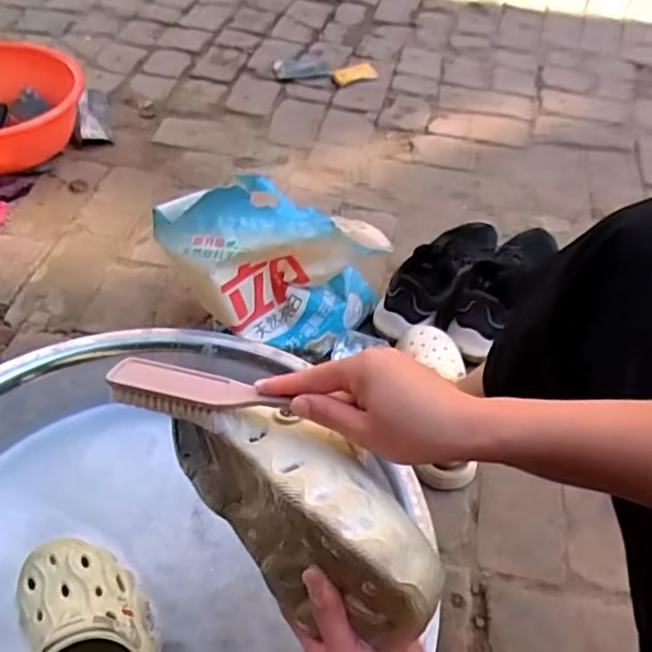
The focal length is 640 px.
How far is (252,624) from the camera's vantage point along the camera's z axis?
68.3 centimetres

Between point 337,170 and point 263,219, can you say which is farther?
point 337,170

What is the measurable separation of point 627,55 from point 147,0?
4.355 feet

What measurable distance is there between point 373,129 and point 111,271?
671 millimetres

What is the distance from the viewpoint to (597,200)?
1.325m

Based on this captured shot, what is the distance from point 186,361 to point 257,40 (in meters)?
1.178

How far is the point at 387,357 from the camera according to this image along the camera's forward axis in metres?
0.419

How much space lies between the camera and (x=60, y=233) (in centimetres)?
121.7

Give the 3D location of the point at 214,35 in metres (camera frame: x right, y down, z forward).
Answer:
(-0.286, -0.741, 1.712)

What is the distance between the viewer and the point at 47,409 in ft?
2.655

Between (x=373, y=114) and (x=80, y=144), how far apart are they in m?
0.635

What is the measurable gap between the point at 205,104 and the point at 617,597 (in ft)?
4.140

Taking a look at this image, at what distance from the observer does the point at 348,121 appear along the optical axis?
148.3cm

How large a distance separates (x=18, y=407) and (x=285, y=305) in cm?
38.1

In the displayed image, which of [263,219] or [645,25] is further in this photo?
[645,25]

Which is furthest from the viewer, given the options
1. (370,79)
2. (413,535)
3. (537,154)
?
(370,79)

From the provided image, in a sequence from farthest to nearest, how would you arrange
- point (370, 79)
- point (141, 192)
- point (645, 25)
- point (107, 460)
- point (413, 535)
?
point (645, 25) > point (370, 79) > point (141, 192) > point (107, 460) > point (413, 535)

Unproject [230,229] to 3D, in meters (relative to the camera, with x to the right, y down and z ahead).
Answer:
(-0.123, -0.123, 0.840)

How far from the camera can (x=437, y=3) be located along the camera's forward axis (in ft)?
6.405

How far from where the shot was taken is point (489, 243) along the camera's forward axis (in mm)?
1105

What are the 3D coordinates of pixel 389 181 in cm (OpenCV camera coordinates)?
(13.1, -29.7, 134.5)

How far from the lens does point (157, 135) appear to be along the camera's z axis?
4.747 ft

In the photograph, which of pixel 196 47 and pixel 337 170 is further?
pixel 196 47
